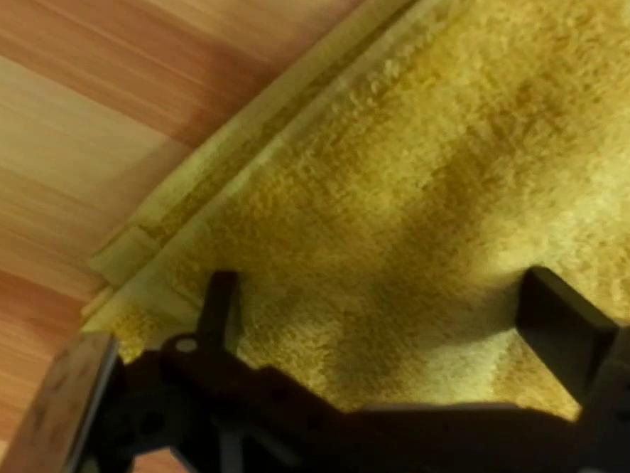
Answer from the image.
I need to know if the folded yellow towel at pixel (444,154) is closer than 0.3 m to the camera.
yes
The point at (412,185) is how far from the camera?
0.153 m
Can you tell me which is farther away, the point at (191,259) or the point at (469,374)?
the point at (469,374)
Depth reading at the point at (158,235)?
0.149 m
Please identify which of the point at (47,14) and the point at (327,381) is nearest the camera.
the point at (47,14)
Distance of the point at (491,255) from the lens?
0.160 m
